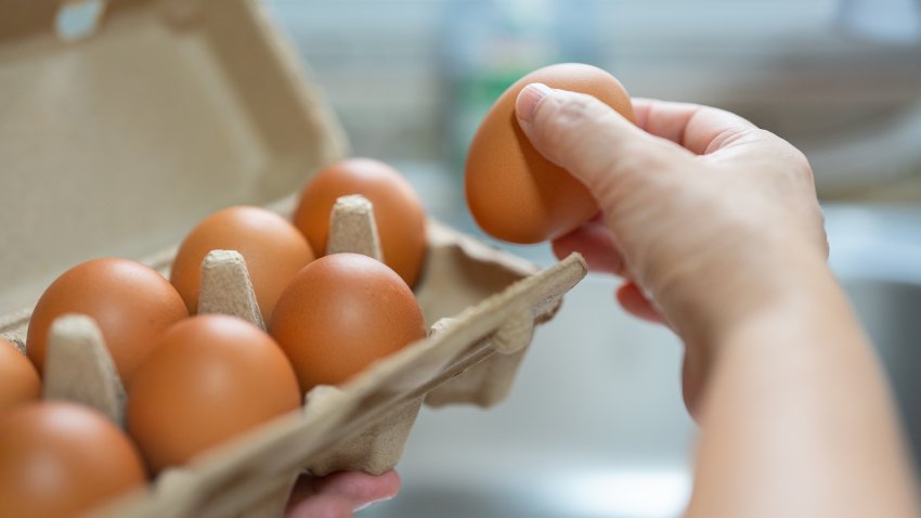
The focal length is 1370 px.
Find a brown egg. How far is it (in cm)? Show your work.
Location: (524, 171)
Endpoints: (496, 236), (579, 65)
Span in the image = √((579 - 496)² + (236 - 65)²) = 190 px
True span ≈ 5.5 cm
Distance = focal length · true span / span in the image = 1370 · 5.5 / 190 = 39.7 cm
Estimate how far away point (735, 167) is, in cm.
36.5
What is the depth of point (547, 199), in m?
0.394
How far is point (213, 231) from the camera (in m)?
0.399
